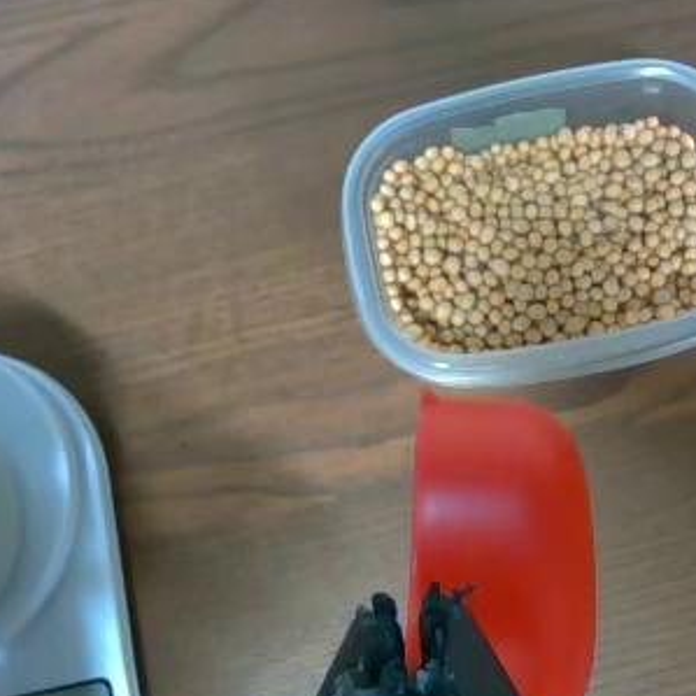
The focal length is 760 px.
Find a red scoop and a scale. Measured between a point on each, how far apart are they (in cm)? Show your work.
Red scoop: pixel (503, 534), depth ≈ 10.8 cm
Scale: pixel (84, 534), depth ≈ 32.5 cm
Gap across the image ≈ 15.3 cm
Depth gap = 32.5 − 10.8 = 21.7 cm
Straight-line distance = √(gap across the image² + depth gap²) = √(15.3² + 21.7²) = 26.6 cm
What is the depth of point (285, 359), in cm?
36.0
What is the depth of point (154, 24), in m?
0.413
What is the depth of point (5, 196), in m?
0.397
